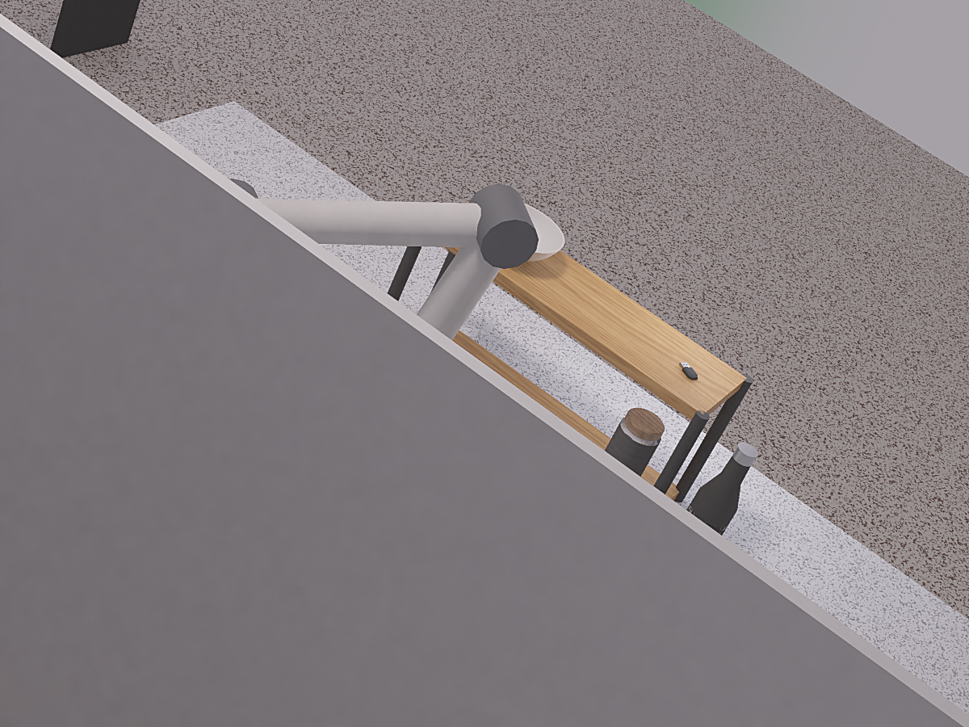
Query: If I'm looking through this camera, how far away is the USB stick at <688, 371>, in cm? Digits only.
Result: 242
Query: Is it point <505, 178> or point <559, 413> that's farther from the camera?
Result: point <505, 178>
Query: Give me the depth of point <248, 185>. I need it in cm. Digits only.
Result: 239
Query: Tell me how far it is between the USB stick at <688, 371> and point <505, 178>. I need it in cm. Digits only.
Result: 264
